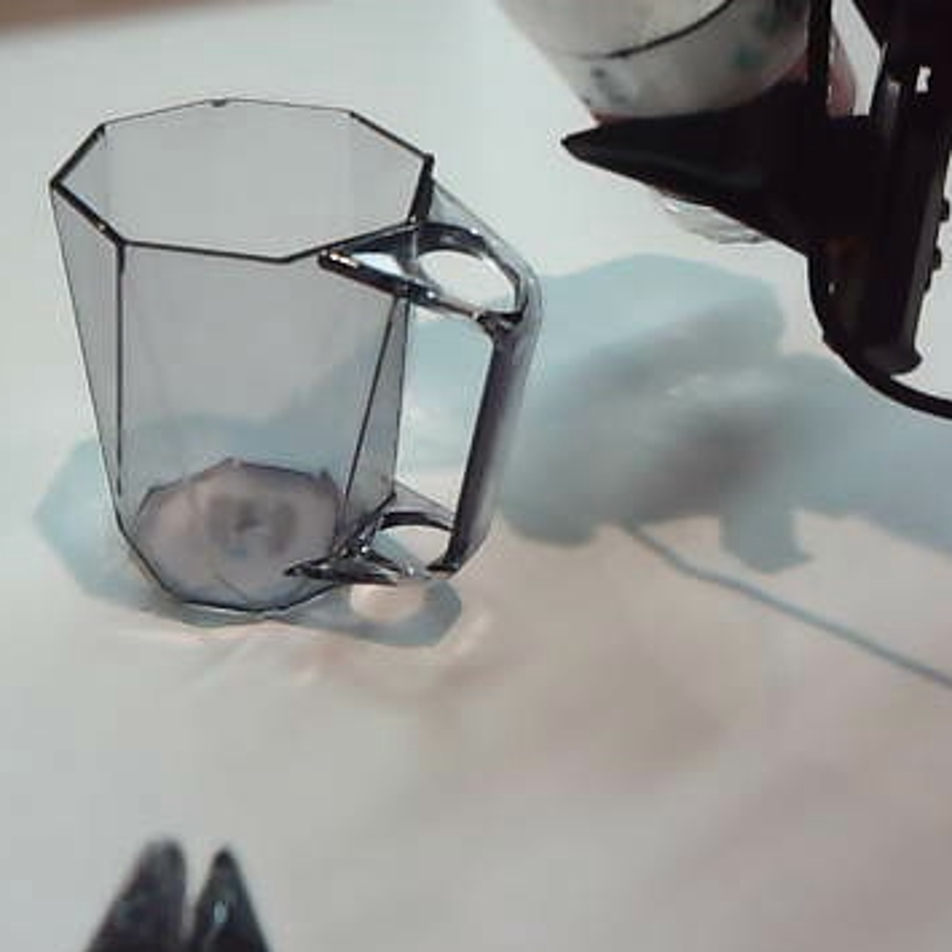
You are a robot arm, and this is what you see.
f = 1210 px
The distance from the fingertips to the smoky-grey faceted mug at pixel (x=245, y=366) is 0.16 m.
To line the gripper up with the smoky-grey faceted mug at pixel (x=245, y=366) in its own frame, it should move 0.01 m left and 0.03 m down.
